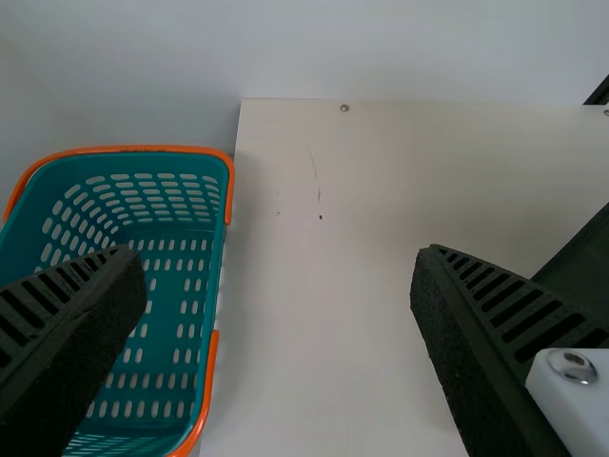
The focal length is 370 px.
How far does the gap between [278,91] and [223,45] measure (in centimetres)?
11.2

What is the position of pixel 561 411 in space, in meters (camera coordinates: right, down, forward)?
(0.041, 0.030, 0.059)

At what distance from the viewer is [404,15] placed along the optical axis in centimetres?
49.0

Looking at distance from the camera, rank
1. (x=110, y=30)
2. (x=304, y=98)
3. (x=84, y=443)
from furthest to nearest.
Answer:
(x=304, y=98), (x=110, y=30), (x=84, y=443)

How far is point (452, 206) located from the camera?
51.7 centimetres

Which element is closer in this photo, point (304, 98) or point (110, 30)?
point (110, 30)

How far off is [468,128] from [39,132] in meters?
0.707

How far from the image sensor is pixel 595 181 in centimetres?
53.7

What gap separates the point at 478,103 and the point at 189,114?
0.490 metres

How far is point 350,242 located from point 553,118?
0.408 metres

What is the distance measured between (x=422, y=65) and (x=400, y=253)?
0.292 meters

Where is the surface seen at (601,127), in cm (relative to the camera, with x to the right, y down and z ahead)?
(47.5, -15.2, 58.7)

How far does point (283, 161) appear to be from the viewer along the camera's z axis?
1.808ft

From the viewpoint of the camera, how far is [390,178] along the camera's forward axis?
1.766ft

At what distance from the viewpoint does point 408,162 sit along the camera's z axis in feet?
1.810

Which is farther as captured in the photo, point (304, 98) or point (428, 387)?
point (304, 98)

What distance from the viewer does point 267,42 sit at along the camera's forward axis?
0.526m

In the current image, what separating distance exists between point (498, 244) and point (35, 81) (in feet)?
2.419

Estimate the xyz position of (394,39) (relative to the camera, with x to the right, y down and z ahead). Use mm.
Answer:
(127, -258, 520)

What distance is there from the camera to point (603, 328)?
7.3 cm

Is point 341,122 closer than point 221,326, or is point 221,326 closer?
point 221,326

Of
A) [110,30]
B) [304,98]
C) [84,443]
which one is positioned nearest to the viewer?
[84,443]

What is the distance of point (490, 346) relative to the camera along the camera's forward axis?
0.076 meters
